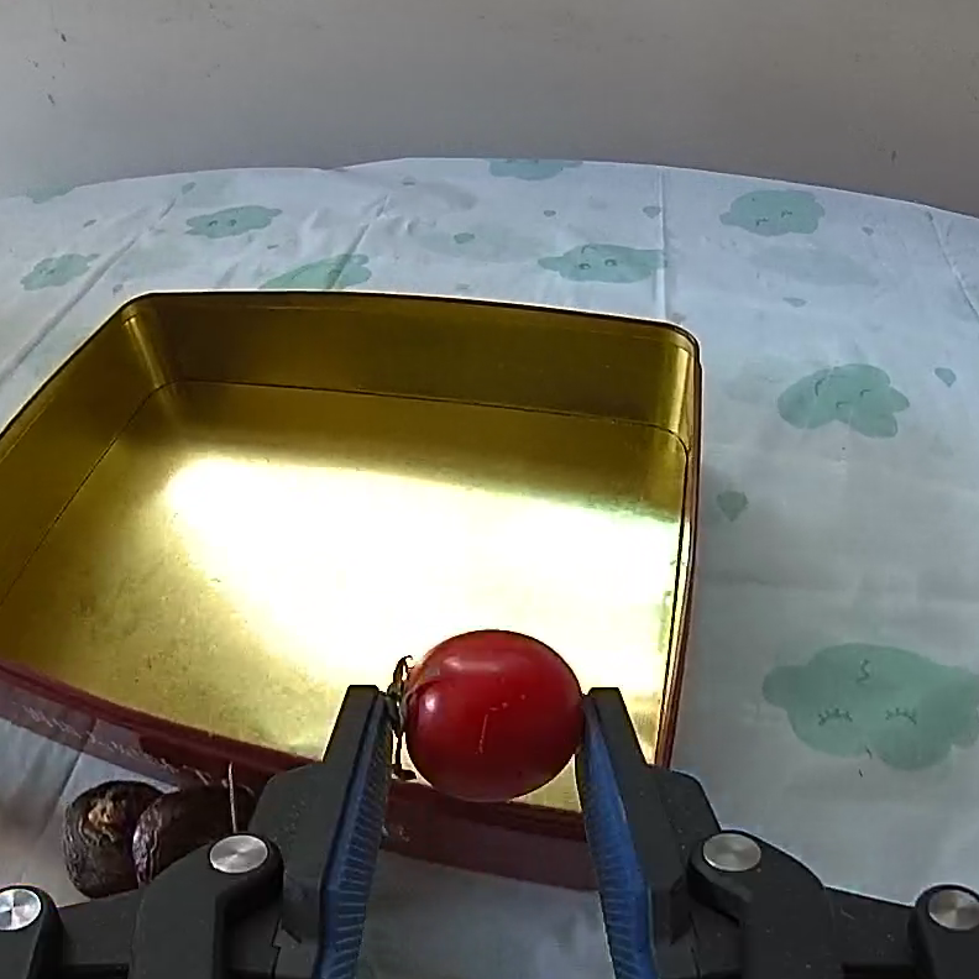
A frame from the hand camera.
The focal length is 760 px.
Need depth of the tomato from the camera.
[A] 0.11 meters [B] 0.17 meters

A

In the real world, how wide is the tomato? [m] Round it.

0.03 meters.

